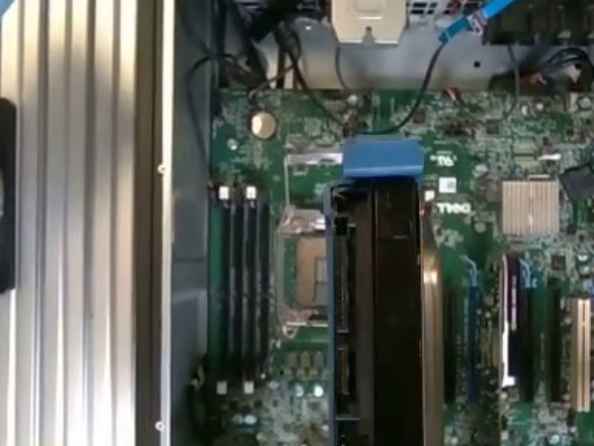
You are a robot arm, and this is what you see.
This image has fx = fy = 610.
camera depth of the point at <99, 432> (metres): 0.50
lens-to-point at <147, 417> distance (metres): 0.33
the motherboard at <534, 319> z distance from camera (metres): 0.46
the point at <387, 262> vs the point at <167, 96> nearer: point at <387, 262>
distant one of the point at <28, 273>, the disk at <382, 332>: point at <28, 273>
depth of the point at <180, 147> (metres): 0.36
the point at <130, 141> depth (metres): 0.51
